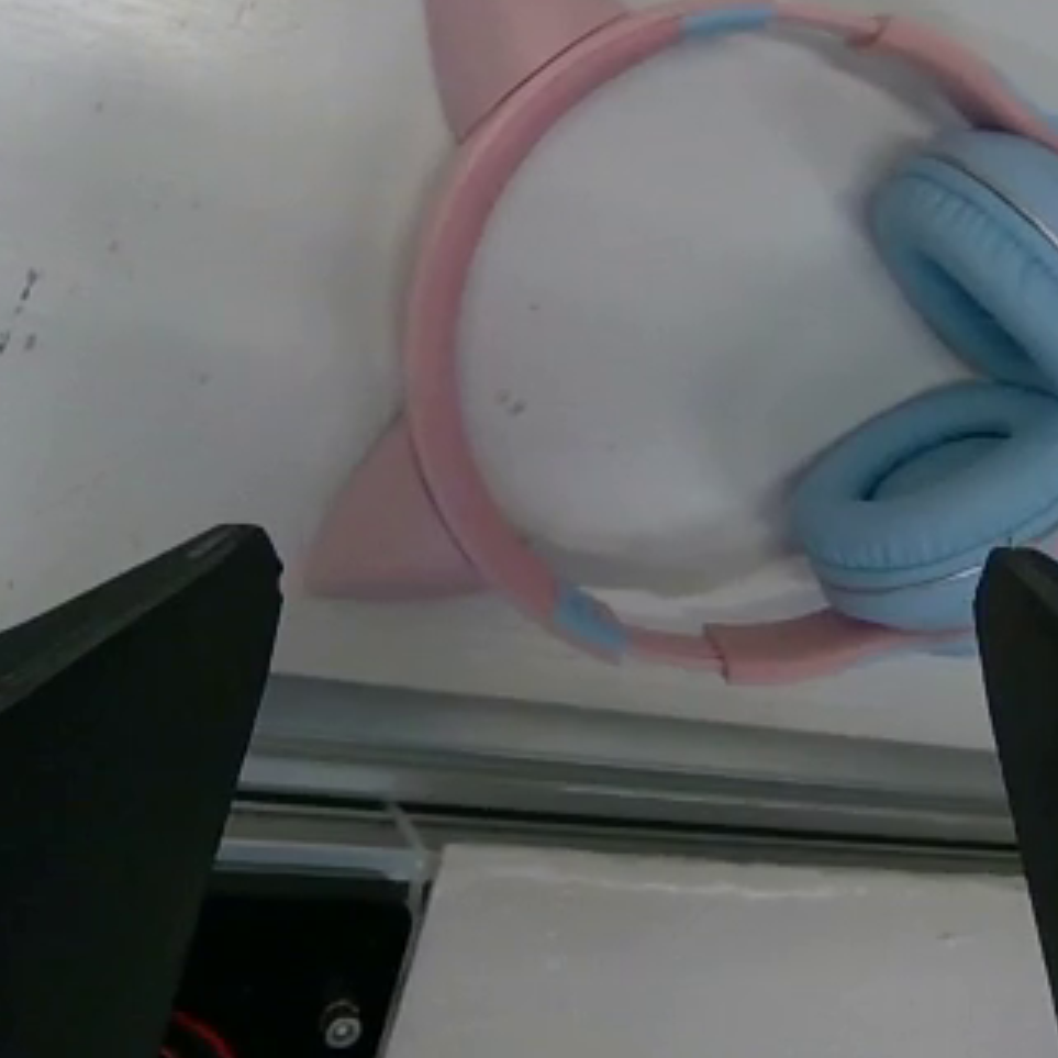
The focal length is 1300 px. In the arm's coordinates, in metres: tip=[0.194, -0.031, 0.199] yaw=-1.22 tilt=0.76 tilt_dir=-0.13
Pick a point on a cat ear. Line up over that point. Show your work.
Cat ear: pixel (509, 8)
Going straight down, the gripper lands at: (343, 322)
Gap right in the image ≈ 0.040 m
Gap up in the image ≈ 0.076 m
Image right, in the arm's axes = (cos(yaw), sin(yaw)) = (cos(-1.22), sin(-1.22)) = (0.344, -0.939)
Image up, in the arm's axes = (-sin(yaw), cos(yaw)) = (0.939, 0.344)
Move = gap right * image right + gap up * image up = 0.040 * (0.344, -0.939) + 0.076 * (0.939, 0.344) = (0.085, -0.011) m
Goal = tip + move = (0.194, -0.031) + (0.085, -0.011) = (0.279, -0.042) m
Length of the move = sqrt(0.085^2 + (-0.011)^2) = 0.086 m
Lined up already (within 0.02 m)? 0.086 >= 0.02, so no
